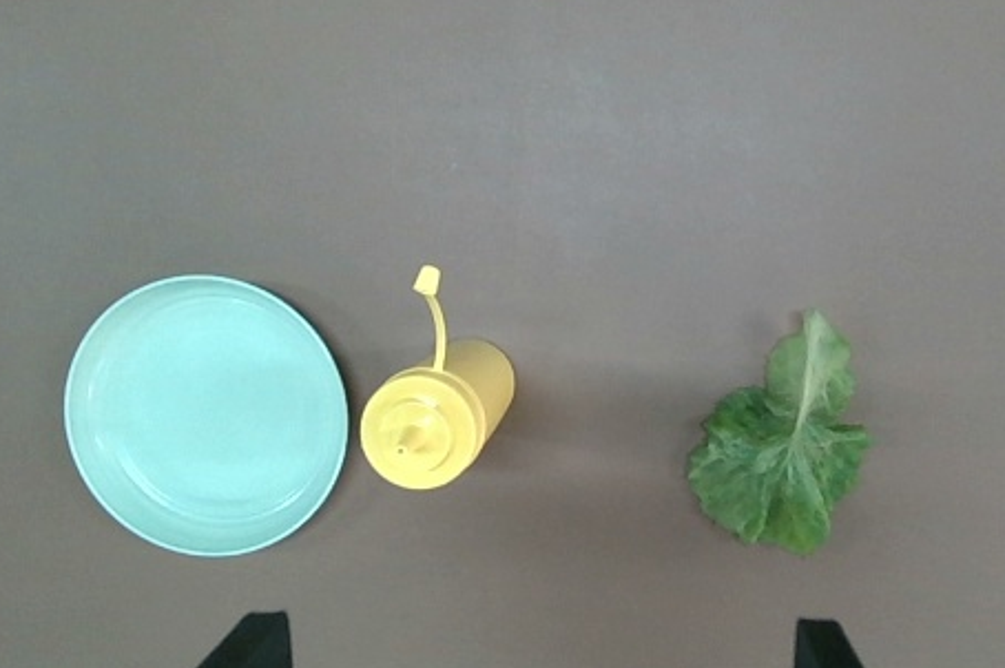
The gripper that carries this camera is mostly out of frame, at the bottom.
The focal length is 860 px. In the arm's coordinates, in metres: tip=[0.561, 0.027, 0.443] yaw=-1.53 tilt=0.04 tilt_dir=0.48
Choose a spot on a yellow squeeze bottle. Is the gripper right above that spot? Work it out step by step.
Yellow squeeze bottle: at (430, 425)
Going straight down, the gripper lands at: (599, 365)
Error right in the image: about -0.083 m
Error up in the image: about -0.010 m
Image right, in the arm's axes = (cos(yaw), sin(yaw)) = (cos(-1.53), sin(-1.53)) = (0.041, -0.999)
Image up, in the arm's axes = (-sin(yaw), cos(yaw)) = (0.999, 0.041)
Move = error right * image right + error up * image up = -0.083 * (0.041, -0.999) + (-0.010) * (0.999, 0.041) = (-0.013, 0.083) m
New position = tip + move = (0.561, 0.027) + (-0.013, 0.083) = (0.548, 0.110) m
Distance to move = sqrt((-0.013)^2 + 0.083^2) = 0.084 m
Lined up (within 0.02 m)? 0.084 >= 0.02, so no
